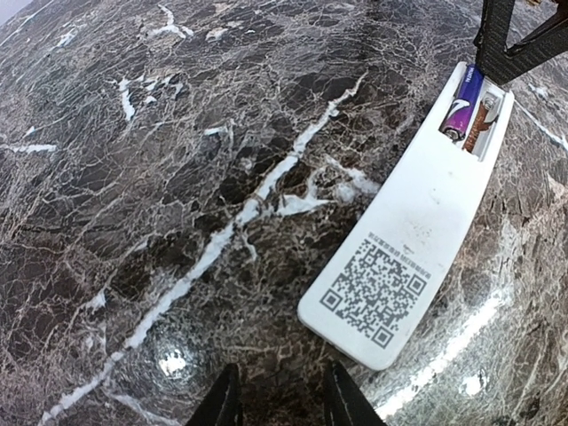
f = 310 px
Camera distance of the surface at (314, 350) (centimetres)?
10

Tell me if the surface at (527, 267) is beyond 7 centimetres from the camera. Return a boolean.
true

Quick one: depth of the surface at (485, 114) (centimetres)?
11

How far is the surface at (488, 68) from me, looking through this camera (centimetres)?
11

please estimate depth for the surface at (99, 114)
Measure in centimetres.
15

How far is it from the surface at (99, 114) over to the surface at (463, 29) (centimetres)?
25

Work out how far the surface at (463, 29) is from the camera's viewpoint. Measure in centimetres.
16

Camera-to-surface at (276, 281) range (centimetres)?
11

